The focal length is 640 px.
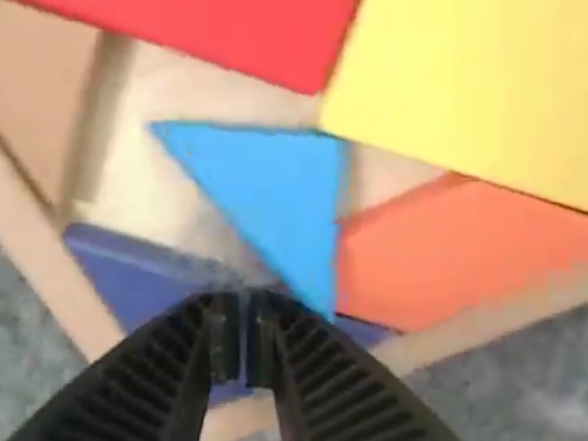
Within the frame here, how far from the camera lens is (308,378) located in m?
0.10

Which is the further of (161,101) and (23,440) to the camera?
(161,101)

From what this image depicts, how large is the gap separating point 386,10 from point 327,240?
0.137 ft

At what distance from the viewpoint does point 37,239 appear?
0.12 meters

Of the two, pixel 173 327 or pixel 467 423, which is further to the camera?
pixel 467 423

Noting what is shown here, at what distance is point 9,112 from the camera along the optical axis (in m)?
0.11

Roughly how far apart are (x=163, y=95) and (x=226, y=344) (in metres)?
0.05

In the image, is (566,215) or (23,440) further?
(566,215)

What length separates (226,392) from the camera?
5.26 inches

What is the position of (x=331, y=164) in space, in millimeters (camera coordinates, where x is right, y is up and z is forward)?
(7, 10, 112)

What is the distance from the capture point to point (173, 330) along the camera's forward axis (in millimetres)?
110

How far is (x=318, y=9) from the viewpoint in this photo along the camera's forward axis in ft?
0.33

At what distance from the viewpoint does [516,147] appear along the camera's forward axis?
0.11 metres

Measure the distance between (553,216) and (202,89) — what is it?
69mm

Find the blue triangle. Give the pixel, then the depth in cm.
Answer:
(269, 194), 11.4 cm

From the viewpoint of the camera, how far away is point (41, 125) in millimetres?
107

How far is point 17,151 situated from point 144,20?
0.03 metres

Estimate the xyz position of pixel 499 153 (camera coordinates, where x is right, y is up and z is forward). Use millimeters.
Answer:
(36, 12, 113)
